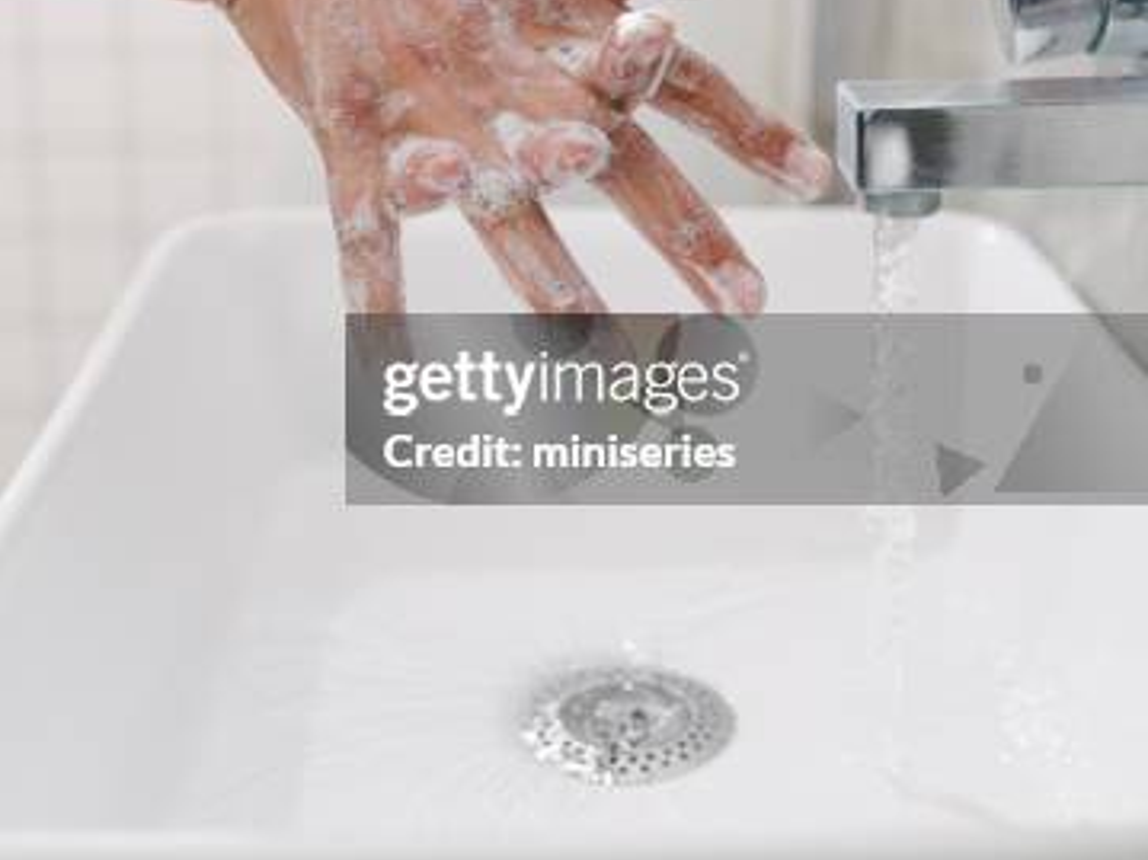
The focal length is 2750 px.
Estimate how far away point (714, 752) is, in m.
0.831
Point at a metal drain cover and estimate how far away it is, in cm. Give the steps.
Position in the image: (628, 724)
Endpoints: (522, 727), (733, 724)
Span in pixels = √((733 - 522)² + (727 - 724)²) = 211 px
Physical span ≈ 6.5 cm
Depth = focal length × physical span / span in pixels = 2750 × 6.5 / 211 = 84.7 cm
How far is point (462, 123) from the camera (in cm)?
75.3
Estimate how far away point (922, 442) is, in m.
0.941
